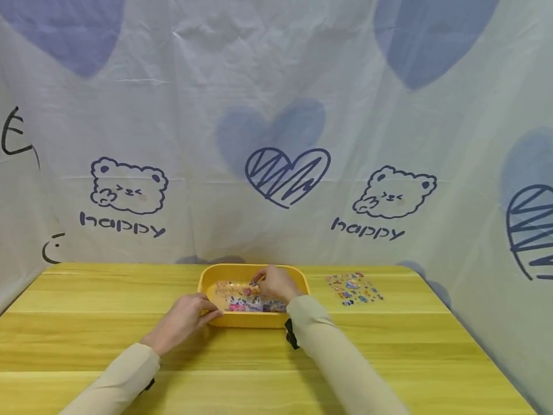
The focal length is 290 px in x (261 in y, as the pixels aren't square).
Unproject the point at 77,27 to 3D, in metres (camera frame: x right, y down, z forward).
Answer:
(-0.337, -0.338, 0.459)

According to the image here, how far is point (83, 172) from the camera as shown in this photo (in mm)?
599

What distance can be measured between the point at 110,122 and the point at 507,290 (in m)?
0.847

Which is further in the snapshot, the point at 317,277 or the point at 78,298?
the point at 317,277

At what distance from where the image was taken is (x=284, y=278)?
0.587 metres

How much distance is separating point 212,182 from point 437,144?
1.636ft

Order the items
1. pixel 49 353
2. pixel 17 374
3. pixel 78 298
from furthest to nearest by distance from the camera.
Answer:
pixel 78 298
pixel 49 353
pixel 17 374

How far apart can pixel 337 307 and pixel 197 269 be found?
0.377m

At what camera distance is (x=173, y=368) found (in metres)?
0.524

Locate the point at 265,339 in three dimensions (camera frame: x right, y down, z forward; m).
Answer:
(-0.023, 0.296, 0.585)

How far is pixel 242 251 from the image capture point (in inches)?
30.67

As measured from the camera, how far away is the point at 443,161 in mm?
693

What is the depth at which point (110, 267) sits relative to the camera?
735 mm

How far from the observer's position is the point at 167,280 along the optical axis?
72.1 centimetres

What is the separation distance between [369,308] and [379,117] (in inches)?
18.57

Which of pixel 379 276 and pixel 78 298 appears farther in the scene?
pixel 379 276

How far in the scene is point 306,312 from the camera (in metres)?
0.467

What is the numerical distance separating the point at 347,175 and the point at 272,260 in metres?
0.323

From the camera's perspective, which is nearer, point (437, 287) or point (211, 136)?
point (211, 136)

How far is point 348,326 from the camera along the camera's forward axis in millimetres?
643

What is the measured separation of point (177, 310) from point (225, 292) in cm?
19.9

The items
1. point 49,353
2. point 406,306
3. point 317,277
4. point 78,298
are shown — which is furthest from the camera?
point 317,277

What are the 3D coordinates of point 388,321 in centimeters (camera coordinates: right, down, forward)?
(24.6, 28.2, 67.4)
